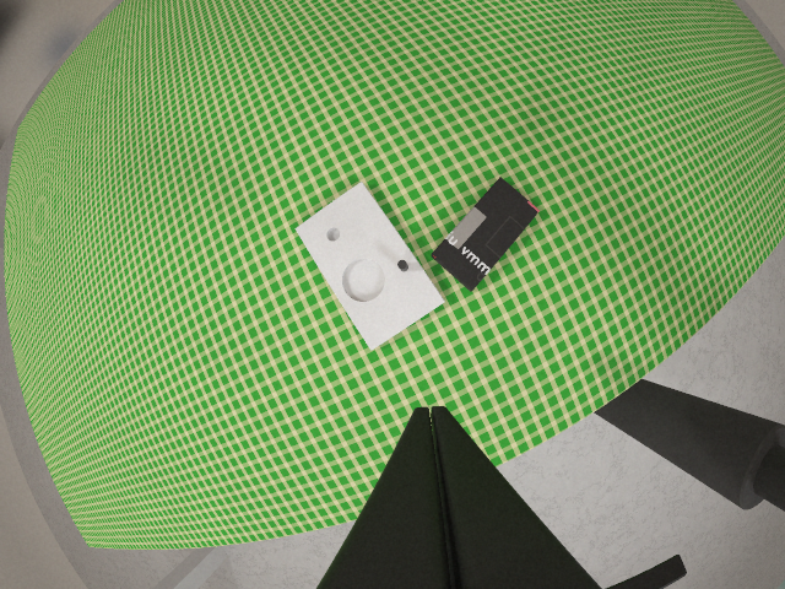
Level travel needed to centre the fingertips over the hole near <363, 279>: 2.4 inches
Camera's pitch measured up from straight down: 7°
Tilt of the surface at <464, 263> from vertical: 90°
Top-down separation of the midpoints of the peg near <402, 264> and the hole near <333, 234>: 1.9 inches
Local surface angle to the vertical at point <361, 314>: 90°
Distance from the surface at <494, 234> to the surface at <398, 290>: 2.5 inches
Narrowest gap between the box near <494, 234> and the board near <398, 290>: 0.3 inches
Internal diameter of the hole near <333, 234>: 0.3 inches
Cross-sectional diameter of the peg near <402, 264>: 0.2 inches
